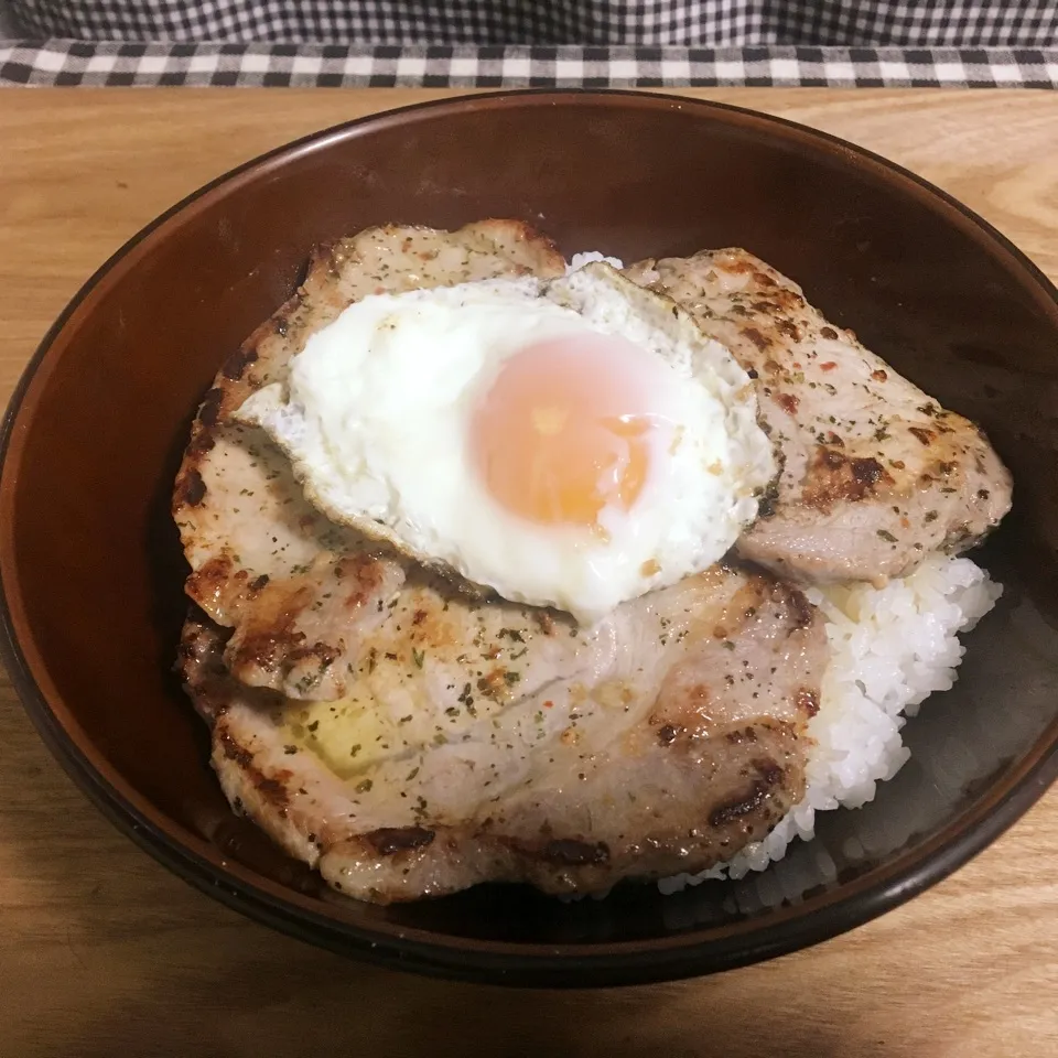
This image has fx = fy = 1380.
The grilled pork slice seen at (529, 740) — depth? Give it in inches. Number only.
10.1

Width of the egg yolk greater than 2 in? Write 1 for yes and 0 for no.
0

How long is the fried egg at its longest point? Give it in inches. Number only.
4.0

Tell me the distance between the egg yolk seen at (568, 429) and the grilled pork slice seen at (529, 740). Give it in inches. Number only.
2.3

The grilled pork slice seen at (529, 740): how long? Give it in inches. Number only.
4.4

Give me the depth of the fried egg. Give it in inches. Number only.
10.4

